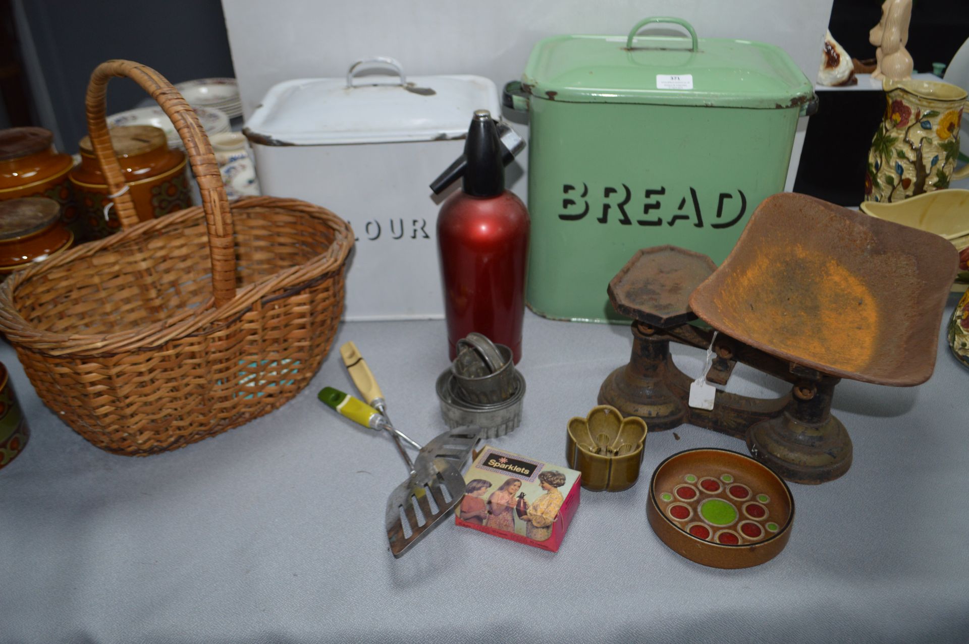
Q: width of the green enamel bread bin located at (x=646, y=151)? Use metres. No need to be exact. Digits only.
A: 0.35
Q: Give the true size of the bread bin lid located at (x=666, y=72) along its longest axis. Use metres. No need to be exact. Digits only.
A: 0.30
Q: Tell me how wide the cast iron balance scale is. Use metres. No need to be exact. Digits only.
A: 0.36
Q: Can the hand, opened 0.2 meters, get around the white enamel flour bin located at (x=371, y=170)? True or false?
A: false
